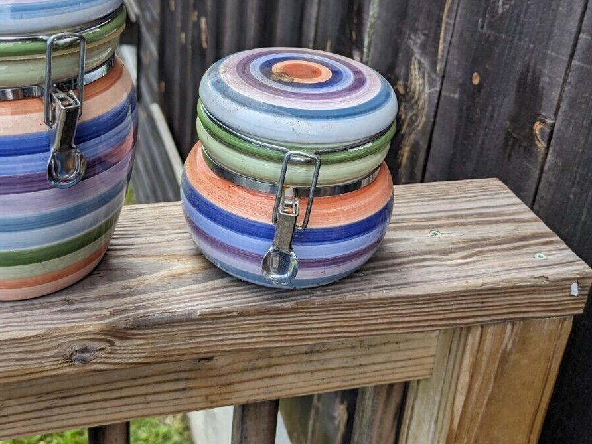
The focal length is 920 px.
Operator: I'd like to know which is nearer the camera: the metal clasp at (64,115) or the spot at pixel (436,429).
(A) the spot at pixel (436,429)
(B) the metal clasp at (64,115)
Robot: (B) the metal clasp at (64,115)
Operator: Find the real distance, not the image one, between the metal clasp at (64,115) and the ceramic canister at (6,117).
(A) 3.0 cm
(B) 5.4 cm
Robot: (A) 3.0 cm
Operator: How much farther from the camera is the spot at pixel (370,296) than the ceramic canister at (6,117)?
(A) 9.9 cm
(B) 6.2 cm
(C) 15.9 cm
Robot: (A) 9.9 cm
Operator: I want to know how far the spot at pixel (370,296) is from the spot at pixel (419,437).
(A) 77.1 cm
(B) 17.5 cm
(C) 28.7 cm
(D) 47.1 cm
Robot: (B) 17.5 cm
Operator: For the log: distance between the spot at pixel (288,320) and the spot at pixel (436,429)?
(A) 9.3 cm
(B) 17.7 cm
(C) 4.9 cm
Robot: (B) 17.7 cm
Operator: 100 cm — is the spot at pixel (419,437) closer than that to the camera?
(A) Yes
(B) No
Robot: (A) Yes
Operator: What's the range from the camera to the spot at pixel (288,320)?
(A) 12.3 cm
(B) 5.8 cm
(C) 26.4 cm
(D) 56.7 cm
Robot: (D) 56.7 cm
